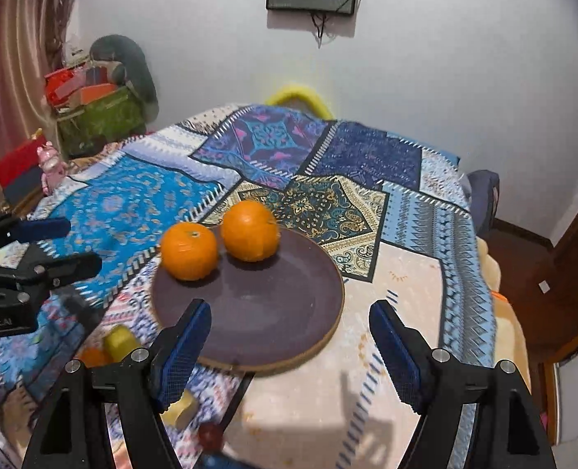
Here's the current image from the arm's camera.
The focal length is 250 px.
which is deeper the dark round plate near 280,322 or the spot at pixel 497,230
The spot at pixel 497,230
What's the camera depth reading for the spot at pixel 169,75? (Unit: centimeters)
116 cm
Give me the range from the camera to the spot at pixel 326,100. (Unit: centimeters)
114 cm
